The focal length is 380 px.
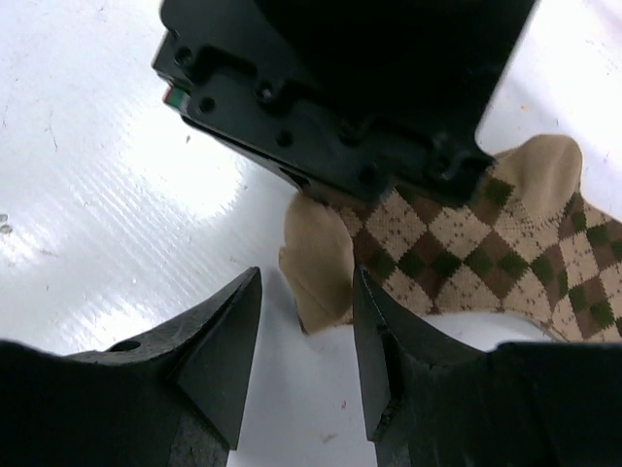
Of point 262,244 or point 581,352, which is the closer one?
point 581,352

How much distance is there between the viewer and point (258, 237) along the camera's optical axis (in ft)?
0.579

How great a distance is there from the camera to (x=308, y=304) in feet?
0.517

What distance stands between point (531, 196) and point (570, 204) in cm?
2.4

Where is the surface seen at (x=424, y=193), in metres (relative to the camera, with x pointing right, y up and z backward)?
(0.024, 0.009, -0.087)

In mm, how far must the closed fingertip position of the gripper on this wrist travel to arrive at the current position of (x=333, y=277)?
13

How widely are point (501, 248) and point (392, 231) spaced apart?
0.054m

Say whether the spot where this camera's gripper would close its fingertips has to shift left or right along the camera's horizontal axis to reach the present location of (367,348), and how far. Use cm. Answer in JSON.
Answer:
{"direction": "right", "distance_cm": 1.8}

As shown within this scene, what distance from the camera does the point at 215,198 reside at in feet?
0.580

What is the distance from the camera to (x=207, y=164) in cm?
17.9

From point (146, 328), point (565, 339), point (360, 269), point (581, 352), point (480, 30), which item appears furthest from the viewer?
point (565, 339)

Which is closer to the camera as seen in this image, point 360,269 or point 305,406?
point 360,269

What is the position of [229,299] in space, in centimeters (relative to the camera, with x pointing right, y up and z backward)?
(-2.5, -1.9, -10.8)

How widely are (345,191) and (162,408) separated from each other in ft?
0.179

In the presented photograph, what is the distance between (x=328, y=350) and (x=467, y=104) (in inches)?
4.96

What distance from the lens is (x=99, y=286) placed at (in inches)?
6.33

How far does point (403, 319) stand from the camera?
0.307 ft

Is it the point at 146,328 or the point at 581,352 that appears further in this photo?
the point at 146,328

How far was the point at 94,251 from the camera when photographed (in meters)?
0.163

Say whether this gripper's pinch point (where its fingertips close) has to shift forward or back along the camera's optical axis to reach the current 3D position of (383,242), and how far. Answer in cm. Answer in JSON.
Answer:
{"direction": "forward", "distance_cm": 3.1}

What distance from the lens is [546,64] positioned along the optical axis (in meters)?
0.227

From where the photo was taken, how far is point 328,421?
0.165 m

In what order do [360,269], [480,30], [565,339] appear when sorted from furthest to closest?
1. [565,339]
2. [360,269]
3. [480,30]

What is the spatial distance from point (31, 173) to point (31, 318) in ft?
0.205

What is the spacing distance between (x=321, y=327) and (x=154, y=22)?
170 mm

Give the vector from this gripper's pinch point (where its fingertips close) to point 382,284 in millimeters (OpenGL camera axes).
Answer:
(35, -6, -28)

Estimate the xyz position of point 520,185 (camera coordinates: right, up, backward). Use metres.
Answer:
(0.101, 0.023, -0.190)
